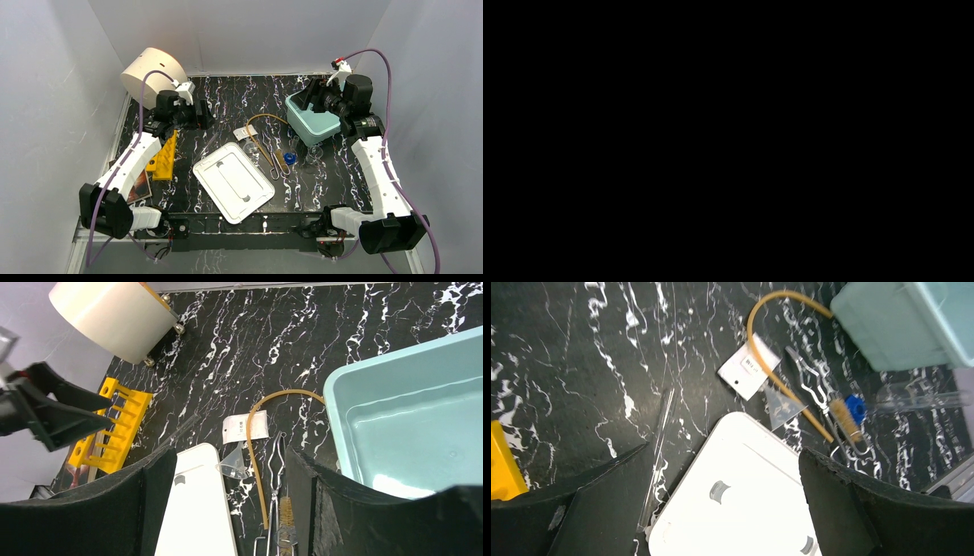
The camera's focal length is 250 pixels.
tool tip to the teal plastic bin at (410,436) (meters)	0.349
